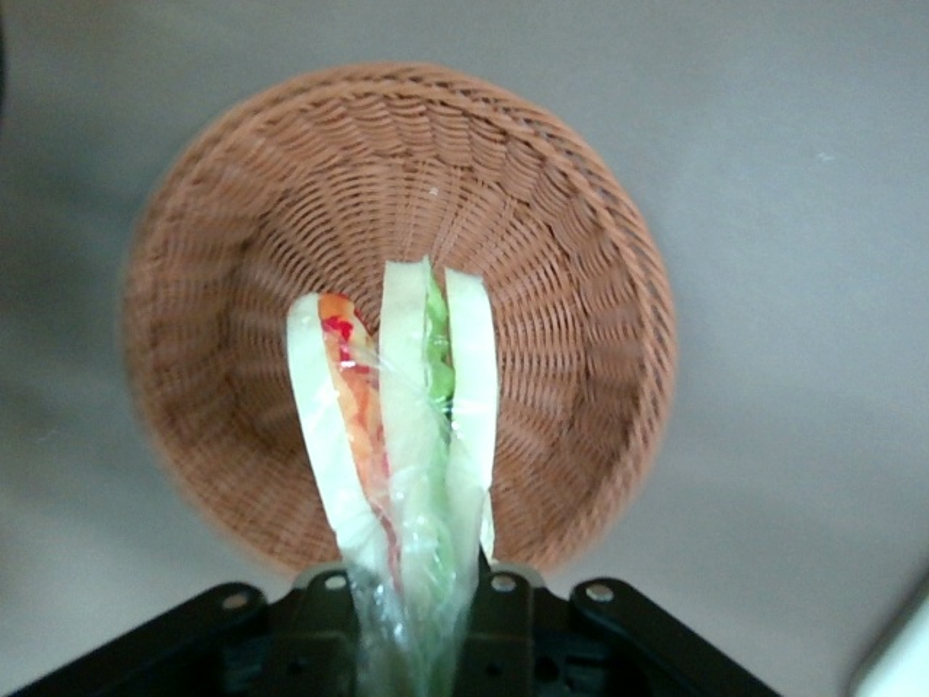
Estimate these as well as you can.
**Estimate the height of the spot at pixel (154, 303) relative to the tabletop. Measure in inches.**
1.9 in

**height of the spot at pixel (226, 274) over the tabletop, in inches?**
0.7 in

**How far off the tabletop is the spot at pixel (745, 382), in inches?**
0.0 in

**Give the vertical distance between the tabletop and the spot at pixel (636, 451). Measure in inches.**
2.4 in

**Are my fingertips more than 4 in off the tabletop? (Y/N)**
Y

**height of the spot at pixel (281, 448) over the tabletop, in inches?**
0.6 in

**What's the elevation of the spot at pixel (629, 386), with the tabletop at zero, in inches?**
1.9 in

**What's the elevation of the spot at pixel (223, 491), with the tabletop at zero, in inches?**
1.7 in

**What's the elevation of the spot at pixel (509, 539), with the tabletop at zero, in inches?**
1.7 in

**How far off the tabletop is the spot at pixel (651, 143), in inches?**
0.0 in

